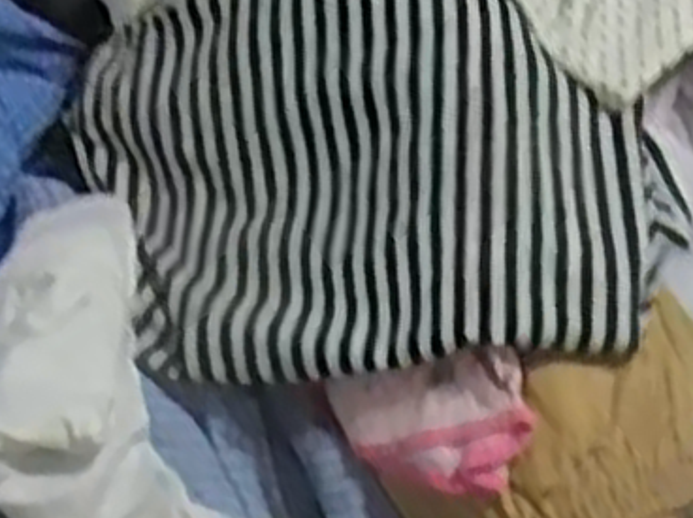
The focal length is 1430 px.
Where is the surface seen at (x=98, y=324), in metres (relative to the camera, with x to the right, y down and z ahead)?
(-0.118, 0.032, 0.692)

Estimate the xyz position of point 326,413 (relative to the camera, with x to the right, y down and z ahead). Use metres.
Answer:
(-0.010, 0.080, 0.743)

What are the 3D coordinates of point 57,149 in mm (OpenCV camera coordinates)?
(-177, -67, 887)

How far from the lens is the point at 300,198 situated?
76.7 centimetres

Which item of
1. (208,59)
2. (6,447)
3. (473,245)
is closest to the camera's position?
(6,447)

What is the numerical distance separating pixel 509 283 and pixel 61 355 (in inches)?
8.52

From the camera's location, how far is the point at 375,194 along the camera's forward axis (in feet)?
2.46

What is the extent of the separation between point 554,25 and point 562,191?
0.11 metres

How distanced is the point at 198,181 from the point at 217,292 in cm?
7.0

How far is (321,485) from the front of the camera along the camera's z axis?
75.0 centimetres

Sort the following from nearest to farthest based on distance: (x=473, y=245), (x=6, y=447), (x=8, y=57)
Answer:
(x=6, y=447), (x=473, y=245), (x=8, y=57)

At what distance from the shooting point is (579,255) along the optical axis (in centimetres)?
71.2

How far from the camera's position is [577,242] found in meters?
0.72

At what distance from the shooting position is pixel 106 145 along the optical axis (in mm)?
814

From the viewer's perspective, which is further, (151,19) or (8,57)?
(8,57)

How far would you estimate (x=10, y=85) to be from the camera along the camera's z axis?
37.27 inches

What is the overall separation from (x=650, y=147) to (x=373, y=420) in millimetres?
208

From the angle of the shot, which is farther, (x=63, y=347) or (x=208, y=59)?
(x=208, y=59)

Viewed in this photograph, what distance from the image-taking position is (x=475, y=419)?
703mm

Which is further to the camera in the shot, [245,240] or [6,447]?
[245,240]

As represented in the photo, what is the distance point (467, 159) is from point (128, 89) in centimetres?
20.6

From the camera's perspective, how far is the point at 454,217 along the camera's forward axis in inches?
28.25

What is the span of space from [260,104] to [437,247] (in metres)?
0.14
